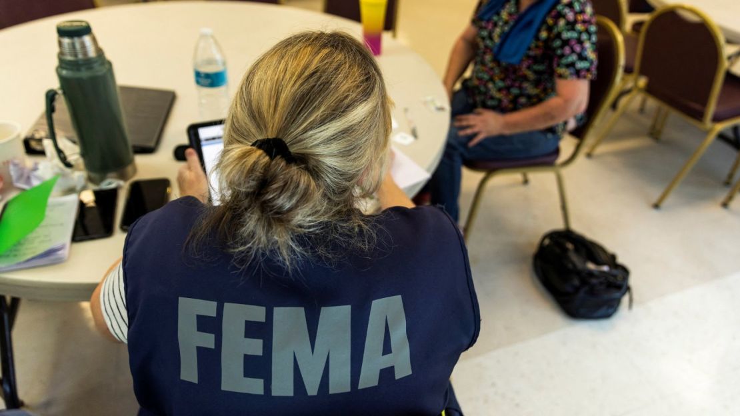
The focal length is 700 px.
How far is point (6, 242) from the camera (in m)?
1.187
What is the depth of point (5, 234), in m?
1.200
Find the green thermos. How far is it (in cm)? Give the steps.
Position in the image: (90, 105)
Edges: (68, 22), (109, 176)
Size in pixels = sqrt((109 - 68)^2 + (176 - 22)^2) = 159 px
Actual size: about 29.1 cm
Distance from the camera = focal length * actual size / size in pixels = 700 * 29.1 / 159 = 128.1 cm
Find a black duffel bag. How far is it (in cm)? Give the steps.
Position in the image: (581, 275)
Edges: (539, 242), (631, 308)
Size in pixels = sqrt((631 - 539)^2 + (308 - 242)^2) = 113 px
Actual size: about 33.1 cm
Distance from the camera = focal length * actual size / size in pixels = 700 * 33.1 / 113 = 205.0 cm
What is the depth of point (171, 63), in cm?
185.1
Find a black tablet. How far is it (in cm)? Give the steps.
Position in the image: (208, 149)
Edges: (204, 122), (215, 203)
Size in pixels = sqrt((215 - 204)^2 + (203 - 122)^2) = 82 px
Actual size: about 16.1 cm
Distance from the camera = focal length * actual size / size in pixels = 700 * 16.1 / 82 = 137.4 cm
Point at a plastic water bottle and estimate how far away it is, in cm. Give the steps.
Position in the image: (211, 77)
Edges: (206, 27), (215, 119)
Size in pixels = sqrt((215 - 206)^2 + (119 - 27)^2) = 92 px
Actual size: about 22.0 cm
Distance from the camera = focal length * actual size / size in pixels = 700 * 22.0 / 92 = 167.4 cm
